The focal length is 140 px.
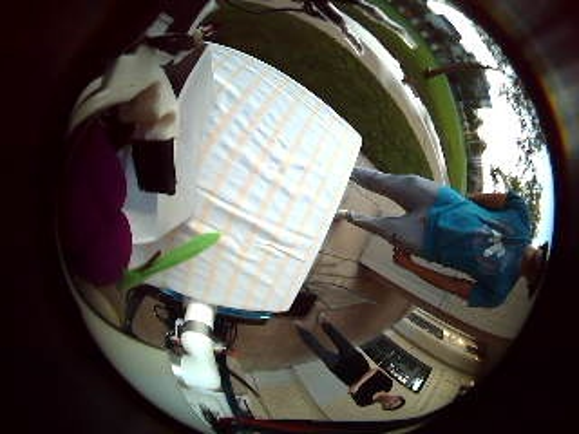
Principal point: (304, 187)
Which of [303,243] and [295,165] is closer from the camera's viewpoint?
[295,165]

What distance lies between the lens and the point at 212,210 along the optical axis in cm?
28.8

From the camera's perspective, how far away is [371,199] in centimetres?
162.5

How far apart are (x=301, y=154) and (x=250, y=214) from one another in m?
0.21

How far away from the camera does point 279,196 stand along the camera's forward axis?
1.173 feet

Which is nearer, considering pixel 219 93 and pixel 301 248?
pixel 219 93

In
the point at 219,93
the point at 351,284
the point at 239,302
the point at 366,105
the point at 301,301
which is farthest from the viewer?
the point at 351,284

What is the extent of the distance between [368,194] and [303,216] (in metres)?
1.45

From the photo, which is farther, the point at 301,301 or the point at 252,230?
the point at 301,301

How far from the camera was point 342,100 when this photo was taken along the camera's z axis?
1.26 m

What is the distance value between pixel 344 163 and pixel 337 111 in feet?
3.83

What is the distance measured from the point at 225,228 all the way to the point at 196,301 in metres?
0.30

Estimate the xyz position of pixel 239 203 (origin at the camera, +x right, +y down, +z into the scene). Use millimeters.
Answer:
(-153, 11, 315)

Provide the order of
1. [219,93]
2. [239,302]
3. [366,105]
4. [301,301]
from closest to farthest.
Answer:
[219,93]
[239,302]
[301,301]
[366,105]

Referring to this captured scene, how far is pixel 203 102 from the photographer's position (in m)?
0.21

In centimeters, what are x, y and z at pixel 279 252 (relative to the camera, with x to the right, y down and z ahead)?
(-6.5, 15.4, 37.5)

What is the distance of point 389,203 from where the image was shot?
6.041 ft

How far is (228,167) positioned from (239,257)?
0.23m

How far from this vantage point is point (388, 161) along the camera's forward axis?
1.66m

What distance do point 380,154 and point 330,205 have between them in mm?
1606

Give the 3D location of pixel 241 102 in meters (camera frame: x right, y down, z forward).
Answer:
(-0.155, -0.248, 0.283)

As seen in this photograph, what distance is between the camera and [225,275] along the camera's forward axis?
0.31 metres

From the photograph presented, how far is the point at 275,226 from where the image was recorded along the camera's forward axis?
14.28 inches
